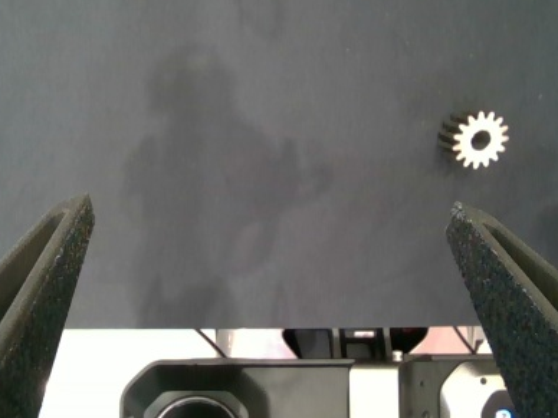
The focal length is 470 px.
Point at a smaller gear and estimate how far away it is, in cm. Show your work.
Position in the image: (472, 135)
Opposite edges: (470, 114), (477, 167)
Size in pixels = √((477 - 470)² + (167 - 114)²) = 53 px
True size ≈ 4.0 cm
Depth = focal length × true size / size in pixels = 470 × 4.0 / 53 = 35.5 cm
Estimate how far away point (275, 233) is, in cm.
38.7
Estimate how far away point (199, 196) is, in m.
0.37
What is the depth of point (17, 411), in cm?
8.0
